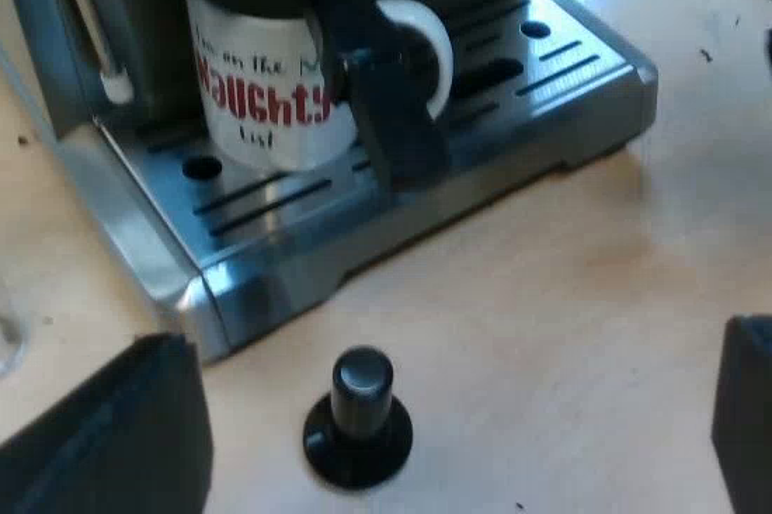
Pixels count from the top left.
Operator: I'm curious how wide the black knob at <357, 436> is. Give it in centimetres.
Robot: The black knob at <357, 436> is roughly 4.6 centimetres across.
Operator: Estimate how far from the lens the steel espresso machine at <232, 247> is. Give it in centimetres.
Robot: The camera sees the steel espresso machine at <232, 247> at a depth of 39.3 centimetres.
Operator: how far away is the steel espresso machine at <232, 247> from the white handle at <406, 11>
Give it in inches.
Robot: The 3D distance between the white handle at <406, 11> and the steel espresso machine at <232, 247> comes to 5.3 inches.
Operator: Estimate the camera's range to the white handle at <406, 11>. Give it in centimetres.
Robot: The camera sees the white handle at <406, 11> at a depth of 38.1 centimetres.
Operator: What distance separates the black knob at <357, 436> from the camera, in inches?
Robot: Measured from the camera, the black knob at <357, 436> is 14.4 inches away.
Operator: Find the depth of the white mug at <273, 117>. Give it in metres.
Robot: The depth of the white mug at <273, 117> is 0.394 metres.
